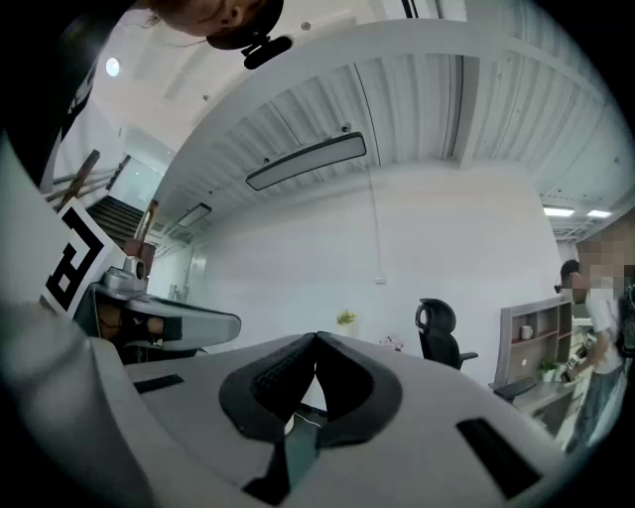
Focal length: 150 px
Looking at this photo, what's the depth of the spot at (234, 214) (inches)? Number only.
97.1
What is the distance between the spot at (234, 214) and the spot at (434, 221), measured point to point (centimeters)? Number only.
291.6
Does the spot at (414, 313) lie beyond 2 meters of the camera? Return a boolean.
False
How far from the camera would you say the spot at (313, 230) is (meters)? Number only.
1.597
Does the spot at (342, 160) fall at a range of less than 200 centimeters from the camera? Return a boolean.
True
